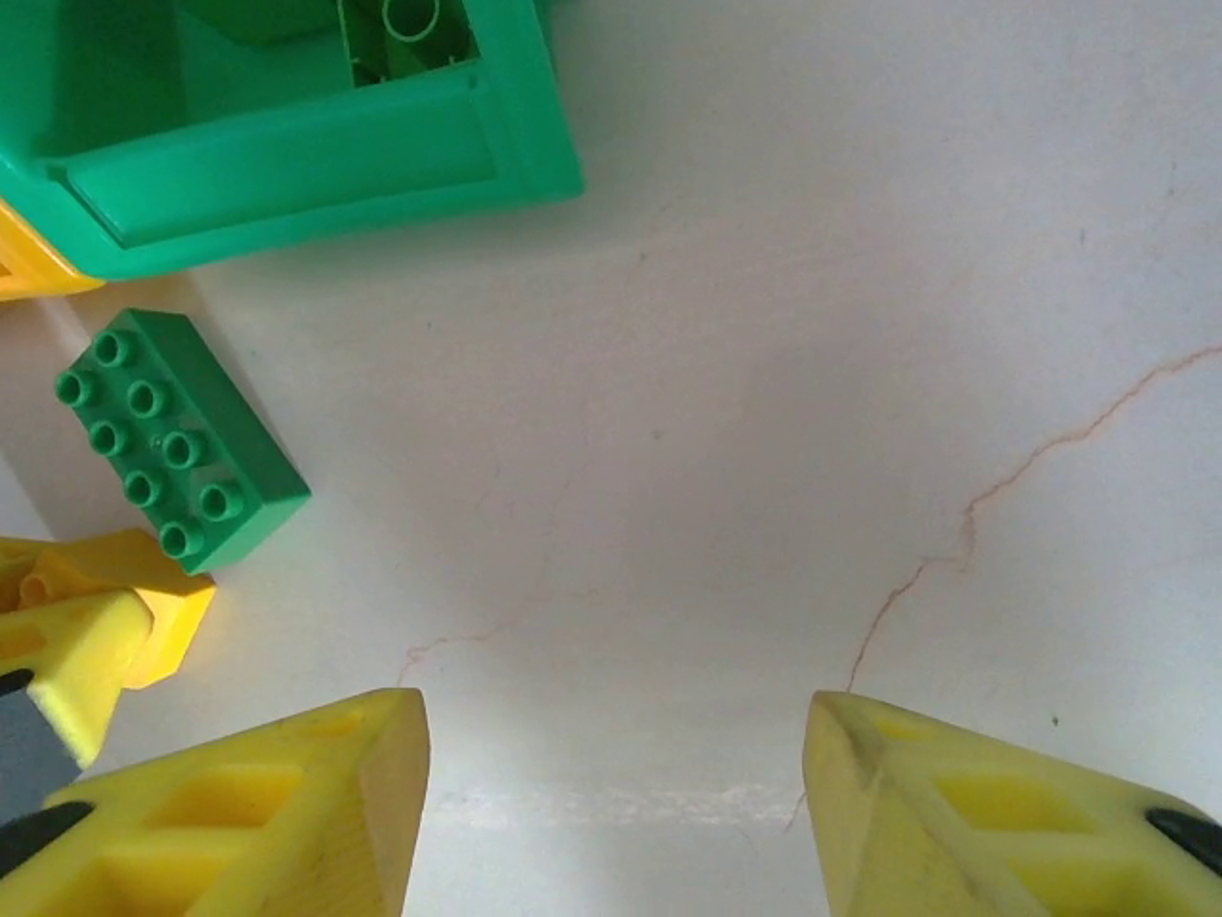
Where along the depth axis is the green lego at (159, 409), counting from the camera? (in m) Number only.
0.183
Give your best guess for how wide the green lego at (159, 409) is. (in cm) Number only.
3.6
